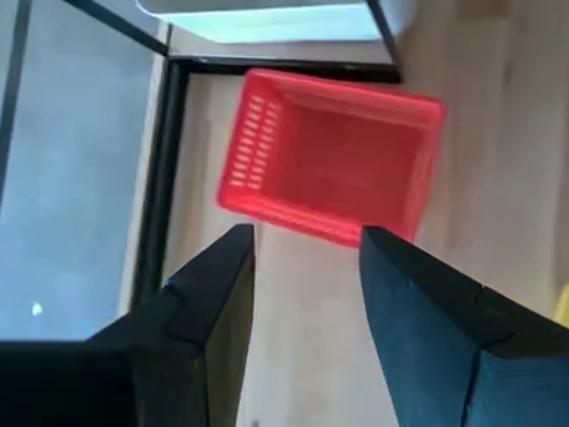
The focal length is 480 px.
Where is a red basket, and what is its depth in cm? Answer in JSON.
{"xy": [331, 172], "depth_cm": 40.0}
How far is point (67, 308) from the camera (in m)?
1.55
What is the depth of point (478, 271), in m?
0.35
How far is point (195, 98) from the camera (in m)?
0.46
